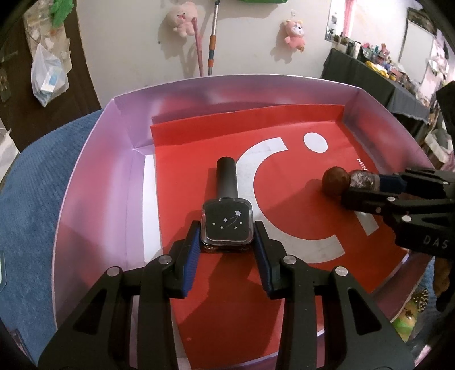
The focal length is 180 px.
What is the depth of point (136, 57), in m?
0.813
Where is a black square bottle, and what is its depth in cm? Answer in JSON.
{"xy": [226, 224], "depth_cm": 11.0}
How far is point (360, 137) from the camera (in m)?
0.198
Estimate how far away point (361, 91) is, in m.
0.169
